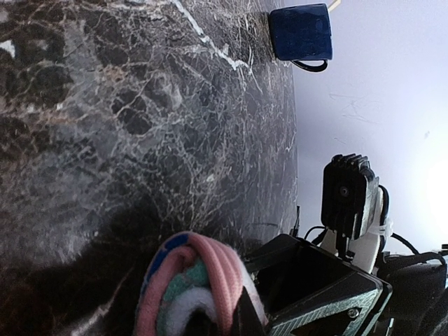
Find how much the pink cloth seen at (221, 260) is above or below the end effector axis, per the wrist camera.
2.9 cm up

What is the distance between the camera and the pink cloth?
7.4 cm

